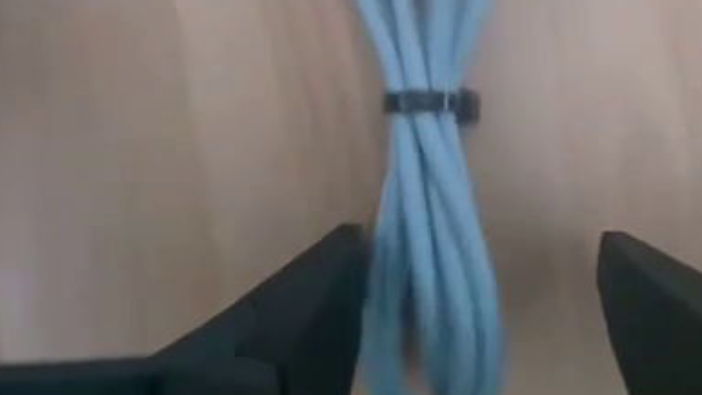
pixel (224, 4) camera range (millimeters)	114
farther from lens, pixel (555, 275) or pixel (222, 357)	pixel (555, 275)
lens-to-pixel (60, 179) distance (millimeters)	119
